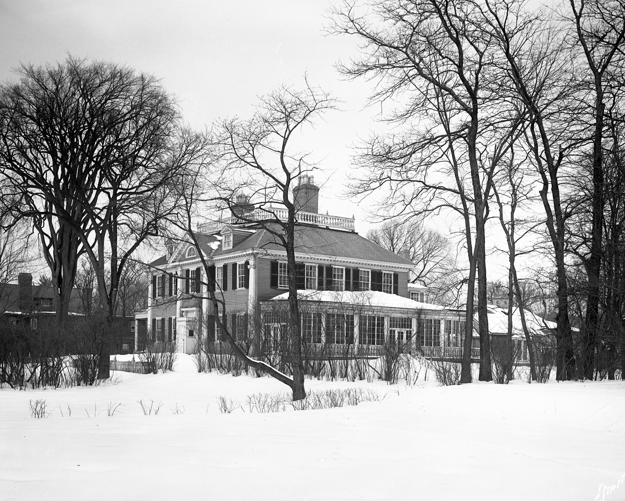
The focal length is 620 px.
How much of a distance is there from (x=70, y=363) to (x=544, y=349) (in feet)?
51.6

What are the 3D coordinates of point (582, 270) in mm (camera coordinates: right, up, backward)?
(8307, -606, -19326)

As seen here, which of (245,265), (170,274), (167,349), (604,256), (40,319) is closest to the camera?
(604,256)

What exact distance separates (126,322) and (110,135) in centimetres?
2796

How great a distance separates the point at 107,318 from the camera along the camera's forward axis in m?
23.4

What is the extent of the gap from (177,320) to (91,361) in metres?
18.3

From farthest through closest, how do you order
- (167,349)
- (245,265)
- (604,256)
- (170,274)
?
(245,265)
(167,349)
(170,274)
(604,256)

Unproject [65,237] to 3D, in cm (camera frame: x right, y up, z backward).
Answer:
(-1088, 58, -2733)

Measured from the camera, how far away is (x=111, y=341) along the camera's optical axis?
74.7ft

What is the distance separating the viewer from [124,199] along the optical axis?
81.4 feet

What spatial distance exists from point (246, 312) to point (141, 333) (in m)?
18.3

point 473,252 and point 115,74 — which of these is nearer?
point 473,252

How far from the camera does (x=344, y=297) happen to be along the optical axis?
3243cm

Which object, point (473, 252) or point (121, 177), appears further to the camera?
point (121, 177)

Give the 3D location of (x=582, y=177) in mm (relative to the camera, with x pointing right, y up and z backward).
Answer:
(7887, 2138, -18340)

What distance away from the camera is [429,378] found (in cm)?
2287

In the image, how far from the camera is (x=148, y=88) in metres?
24.5

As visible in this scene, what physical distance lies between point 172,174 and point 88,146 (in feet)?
22.0

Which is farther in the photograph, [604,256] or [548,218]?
[548,218]

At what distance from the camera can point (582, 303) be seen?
64.3ft

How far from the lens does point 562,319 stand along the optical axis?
716 inches

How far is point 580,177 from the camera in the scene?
1867 centimetres

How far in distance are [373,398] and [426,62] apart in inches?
400
